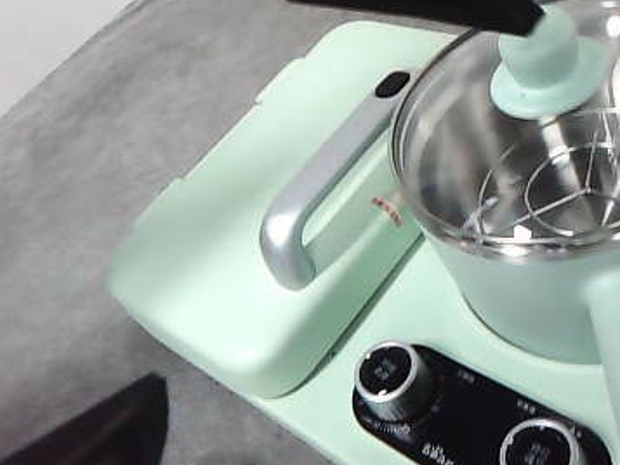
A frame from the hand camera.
Q: Reading the photo right to left like a line of Arabic text, do you come to the steamer at (600,248) after or before the photo's centre?
A: before
Q: After a quarter turn to the right, which edge would the steamer at (600,248) be closer to, the top or bottom?
A: bottom
